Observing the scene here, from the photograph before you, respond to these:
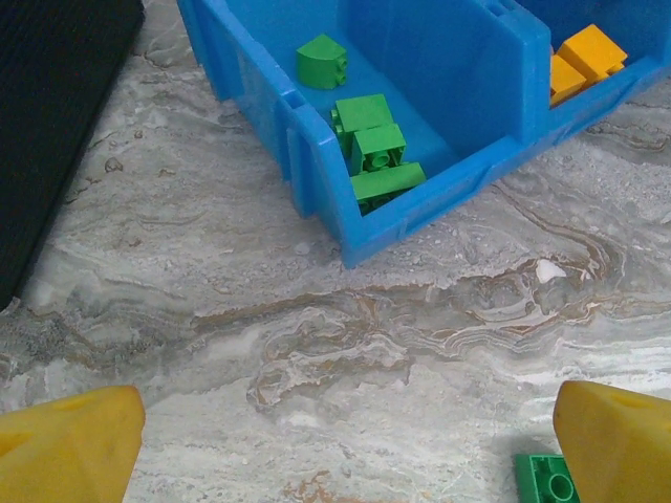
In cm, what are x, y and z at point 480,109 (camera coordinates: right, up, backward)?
(9.9, 10.1, -29.0)

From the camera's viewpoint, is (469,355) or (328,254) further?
(328,254)

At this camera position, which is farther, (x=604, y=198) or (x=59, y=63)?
(x=604, y=198)

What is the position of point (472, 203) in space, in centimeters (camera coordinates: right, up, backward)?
(10.3, 3.8, -32.1)

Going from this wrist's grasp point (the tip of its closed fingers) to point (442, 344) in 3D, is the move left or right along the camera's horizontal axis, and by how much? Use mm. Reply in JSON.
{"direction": "right", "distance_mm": 67}

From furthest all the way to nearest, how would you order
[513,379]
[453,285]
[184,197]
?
1. [184,197]
2. [453,285]
3. [513,379]

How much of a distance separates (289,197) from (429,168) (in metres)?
0.11

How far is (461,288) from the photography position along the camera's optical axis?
0.953 ft

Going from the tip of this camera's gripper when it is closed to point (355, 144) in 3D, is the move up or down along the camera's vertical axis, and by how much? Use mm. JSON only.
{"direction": "up", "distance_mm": 109}

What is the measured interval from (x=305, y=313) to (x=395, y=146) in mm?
129

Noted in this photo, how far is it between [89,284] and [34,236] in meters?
0.05

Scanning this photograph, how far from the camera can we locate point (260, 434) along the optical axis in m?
0.25

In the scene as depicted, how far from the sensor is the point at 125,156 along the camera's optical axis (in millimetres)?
327

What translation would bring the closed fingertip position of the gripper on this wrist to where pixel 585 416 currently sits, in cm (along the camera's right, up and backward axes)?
(4.8, 0.2, 1.2)

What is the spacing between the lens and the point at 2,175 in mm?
239

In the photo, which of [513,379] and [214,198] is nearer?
[513,379]

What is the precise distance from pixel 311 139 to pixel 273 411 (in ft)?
0.53

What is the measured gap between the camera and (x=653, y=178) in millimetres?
338

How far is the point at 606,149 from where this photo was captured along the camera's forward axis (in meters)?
0.35

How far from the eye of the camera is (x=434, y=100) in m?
0.33

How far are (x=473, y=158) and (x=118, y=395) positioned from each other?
0.25m

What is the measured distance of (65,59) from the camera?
282 mm

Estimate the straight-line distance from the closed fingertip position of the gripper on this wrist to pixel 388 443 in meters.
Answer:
0.17

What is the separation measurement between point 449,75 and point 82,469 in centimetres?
31.5

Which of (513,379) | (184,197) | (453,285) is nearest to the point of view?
(513,379)

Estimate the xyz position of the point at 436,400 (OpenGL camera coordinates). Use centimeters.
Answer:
(6.0, -9.3, -25.7)

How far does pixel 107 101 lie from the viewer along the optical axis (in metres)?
0.33
